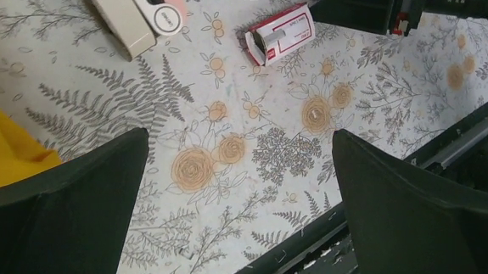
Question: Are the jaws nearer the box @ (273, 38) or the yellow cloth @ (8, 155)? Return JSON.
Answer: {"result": "yellow cloth"}

